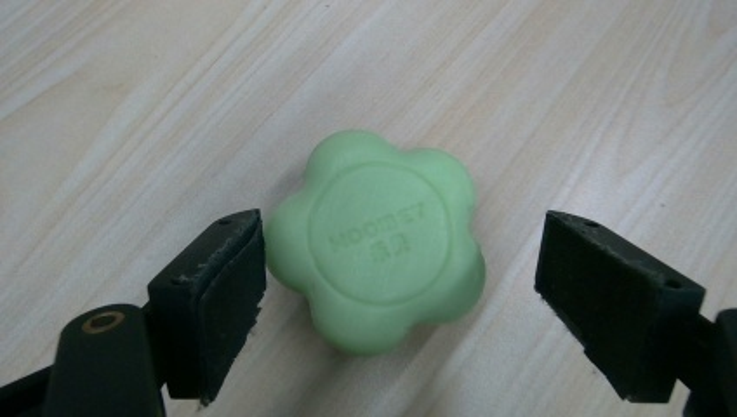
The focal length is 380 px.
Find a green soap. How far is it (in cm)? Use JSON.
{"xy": [372, 247], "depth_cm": 9.8}
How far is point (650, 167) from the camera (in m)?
0.146
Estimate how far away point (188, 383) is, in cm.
6.6
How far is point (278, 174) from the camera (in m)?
0.138
